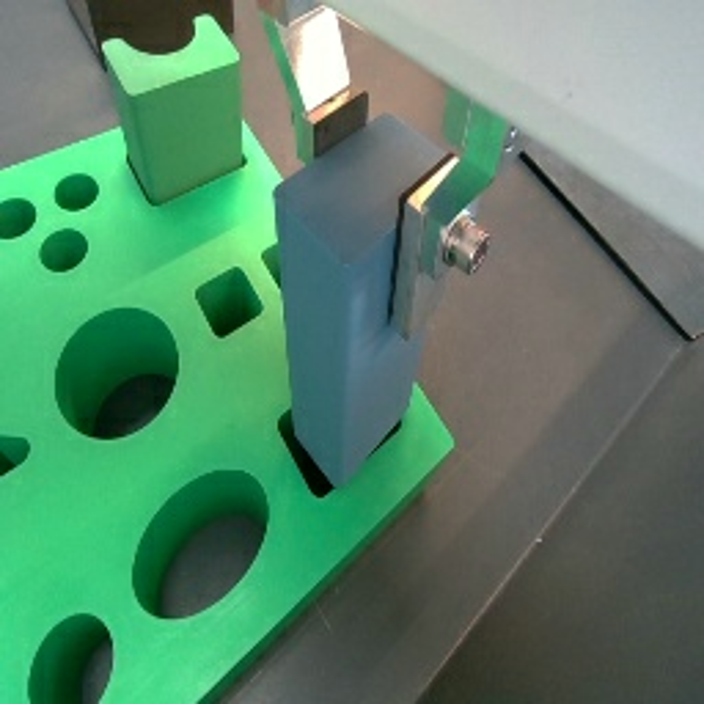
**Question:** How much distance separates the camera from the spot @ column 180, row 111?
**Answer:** 21.6 centimetres

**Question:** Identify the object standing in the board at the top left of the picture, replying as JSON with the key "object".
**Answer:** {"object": "green block with a rounded notch in its top"}

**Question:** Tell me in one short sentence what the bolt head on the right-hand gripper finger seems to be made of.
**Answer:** It seems to be made of shiny metal.

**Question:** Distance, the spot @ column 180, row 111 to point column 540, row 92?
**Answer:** 19.9 centimetres

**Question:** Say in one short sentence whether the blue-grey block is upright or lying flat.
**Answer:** The blue-grey block is upright.

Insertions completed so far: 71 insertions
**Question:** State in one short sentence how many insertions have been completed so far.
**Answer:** 71 insertions have been completed so far.

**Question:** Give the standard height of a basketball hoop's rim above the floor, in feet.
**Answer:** 10 feet

